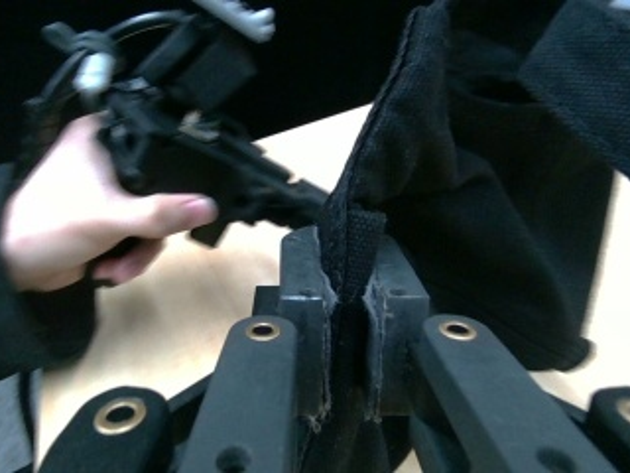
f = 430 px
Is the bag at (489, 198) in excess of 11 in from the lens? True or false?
false
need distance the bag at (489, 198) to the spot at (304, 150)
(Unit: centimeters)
Looks like 29.6 cm.
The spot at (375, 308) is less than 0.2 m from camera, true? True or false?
true
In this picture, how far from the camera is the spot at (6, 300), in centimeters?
Roughly 20.1 cm from the viewpoint.
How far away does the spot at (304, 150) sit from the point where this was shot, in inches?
Around 16.5 in.
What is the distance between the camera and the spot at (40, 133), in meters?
Its depth is about 0.205 m.
